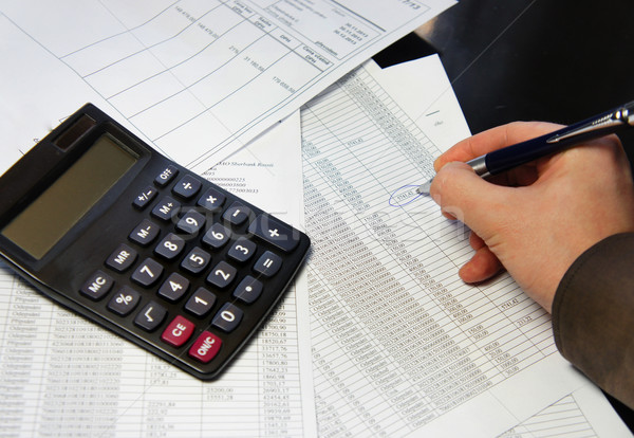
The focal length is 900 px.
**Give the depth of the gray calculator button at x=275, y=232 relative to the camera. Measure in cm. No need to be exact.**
Roughly 52 centimetres.

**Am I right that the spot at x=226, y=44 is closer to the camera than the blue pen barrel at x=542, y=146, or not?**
no

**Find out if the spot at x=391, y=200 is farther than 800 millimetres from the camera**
no

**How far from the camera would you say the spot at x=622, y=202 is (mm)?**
About 502 millimetres.

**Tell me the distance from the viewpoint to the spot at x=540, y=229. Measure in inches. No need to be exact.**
20 inches from the camera.

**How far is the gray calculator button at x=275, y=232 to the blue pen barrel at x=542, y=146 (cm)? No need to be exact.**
Roughly 16 centimetres.

